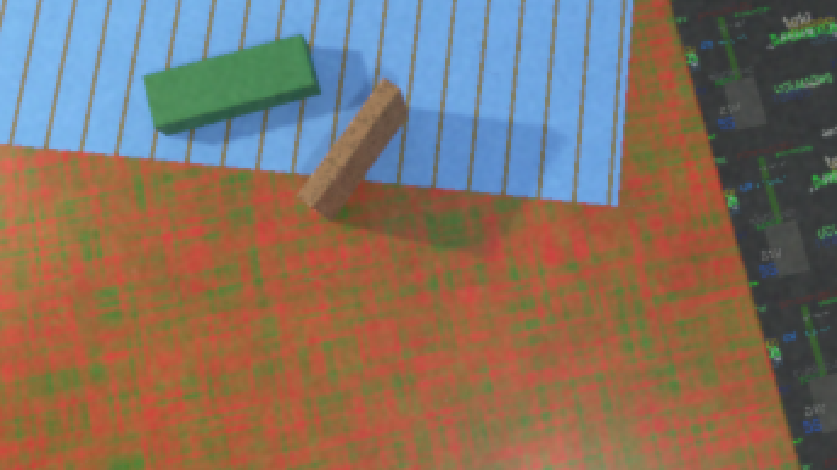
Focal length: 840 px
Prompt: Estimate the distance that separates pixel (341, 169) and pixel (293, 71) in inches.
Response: 3

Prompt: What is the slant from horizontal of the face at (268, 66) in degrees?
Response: 0

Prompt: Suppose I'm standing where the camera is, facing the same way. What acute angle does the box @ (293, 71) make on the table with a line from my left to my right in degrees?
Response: 15

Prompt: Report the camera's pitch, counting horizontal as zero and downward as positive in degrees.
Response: 82

